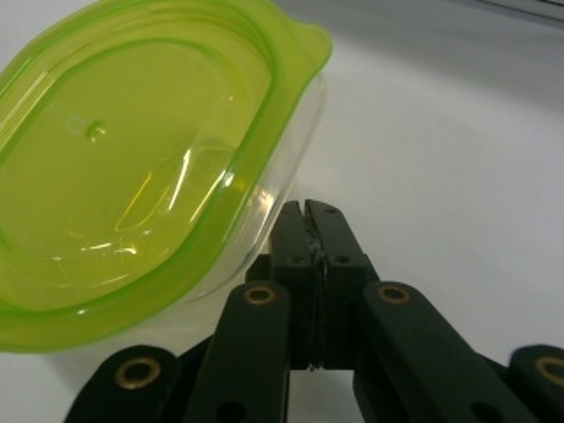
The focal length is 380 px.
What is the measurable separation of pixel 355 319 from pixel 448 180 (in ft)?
0.26

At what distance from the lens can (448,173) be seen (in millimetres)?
137

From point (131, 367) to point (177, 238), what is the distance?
0.270ft

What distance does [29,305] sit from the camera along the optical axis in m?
0.13

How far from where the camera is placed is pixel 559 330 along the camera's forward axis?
112 mm

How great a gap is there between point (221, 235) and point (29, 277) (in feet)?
0.25

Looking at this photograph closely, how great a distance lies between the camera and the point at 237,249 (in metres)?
0.13

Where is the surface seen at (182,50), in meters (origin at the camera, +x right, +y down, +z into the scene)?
(-0.048, -0.078, 0.184)

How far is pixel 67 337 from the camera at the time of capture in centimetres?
12.0

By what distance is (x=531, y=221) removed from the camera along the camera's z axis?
0.12 meters

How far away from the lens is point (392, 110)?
0.15 metres

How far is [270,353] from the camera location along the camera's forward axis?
57mm

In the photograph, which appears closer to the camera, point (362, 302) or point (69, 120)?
point (362, 302)

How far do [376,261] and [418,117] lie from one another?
60 mm

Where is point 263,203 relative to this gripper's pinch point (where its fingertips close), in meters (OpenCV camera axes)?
(-0.012, -0.009, 0.025)

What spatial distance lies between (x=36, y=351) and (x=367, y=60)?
0.550 feet

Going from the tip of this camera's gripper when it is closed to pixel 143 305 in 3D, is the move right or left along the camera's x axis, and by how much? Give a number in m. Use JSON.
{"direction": "left", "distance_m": 0.049}

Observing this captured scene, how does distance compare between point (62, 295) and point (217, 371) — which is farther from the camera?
point (62, 295)

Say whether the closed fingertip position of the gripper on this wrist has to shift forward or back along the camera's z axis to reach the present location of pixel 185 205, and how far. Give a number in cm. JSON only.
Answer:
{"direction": "forward", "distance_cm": 3.3}

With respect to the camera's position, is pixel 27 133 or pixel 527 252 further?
pixel 27 133

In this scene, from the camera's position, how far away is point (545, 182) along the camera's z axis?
12.9 cm

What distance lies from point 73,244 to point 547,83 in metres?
0.19

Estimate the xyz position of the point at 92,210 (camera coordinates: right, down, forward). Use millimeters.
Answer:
(-78, 0, 154)

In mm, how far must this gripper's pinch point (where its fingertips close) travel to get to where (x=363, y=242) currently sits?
31

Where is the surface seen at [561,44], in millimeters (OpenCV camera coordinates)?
(107, -64, 149)

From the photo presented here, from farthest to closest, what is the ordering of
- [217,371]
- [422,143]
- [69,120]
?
[69,120]
[422,143]
[217,371]

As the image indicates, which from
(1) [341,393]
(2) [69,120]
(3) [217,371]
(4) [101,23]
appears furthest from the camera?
(4) [101,23]
